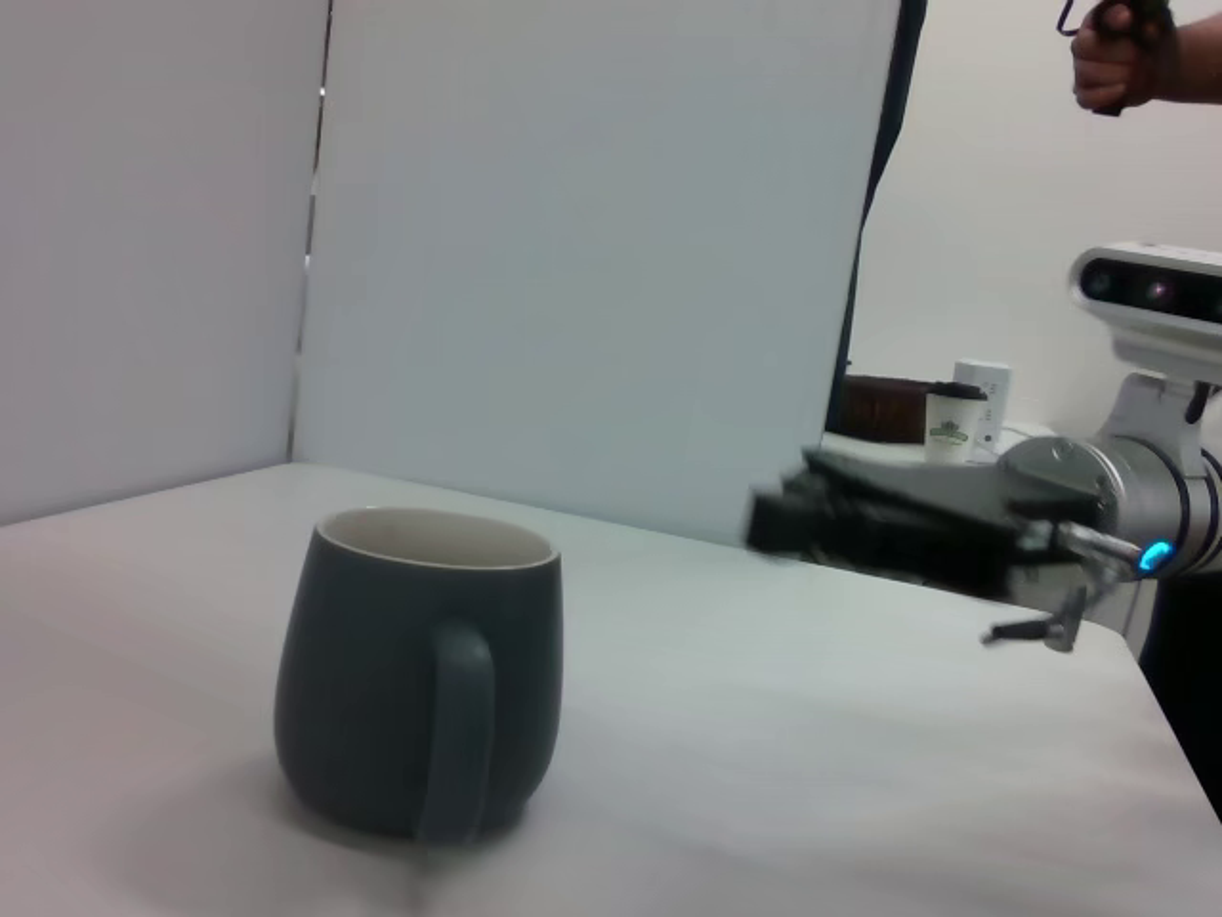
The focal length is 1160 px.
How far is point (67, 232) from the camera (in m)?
0.678
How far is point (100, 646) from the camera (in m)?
0.527
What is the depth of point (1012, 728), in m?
0.590
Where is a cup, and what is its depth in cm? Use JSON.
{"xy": [417, 692], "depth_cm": 38.2}
